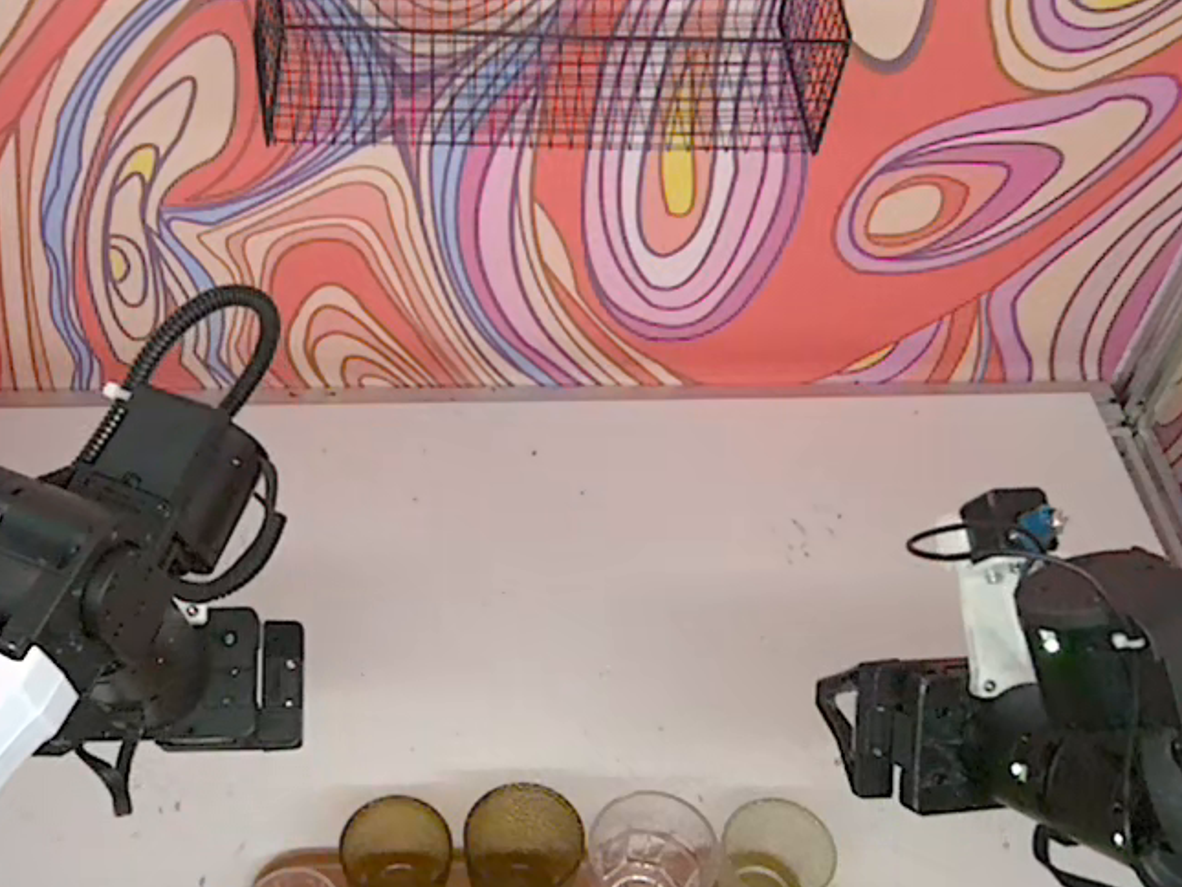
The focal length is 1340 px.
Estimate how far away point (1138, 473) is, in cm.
120.8
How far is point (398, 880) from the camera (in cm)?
92.3
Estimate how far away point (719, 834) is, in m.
0.86
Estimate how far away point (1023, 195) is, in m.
1.12
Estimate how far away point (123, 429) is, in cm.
56.3
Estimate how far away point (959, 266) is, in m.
1.17
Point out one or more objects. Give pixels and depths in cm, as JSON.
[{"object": "brown glass back", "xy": [400, 856], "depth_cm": 90.3}, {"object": "clear glass", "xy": [645, 843], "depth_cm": 90.5}, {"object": "dark olive glass", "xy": [521, 842], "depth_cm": 90.7}]
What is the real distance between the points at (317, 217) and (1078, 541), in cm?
69.6
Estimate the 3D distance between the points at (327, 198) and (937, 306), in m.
0.55
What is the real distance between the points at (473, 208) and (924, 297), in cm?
41.5
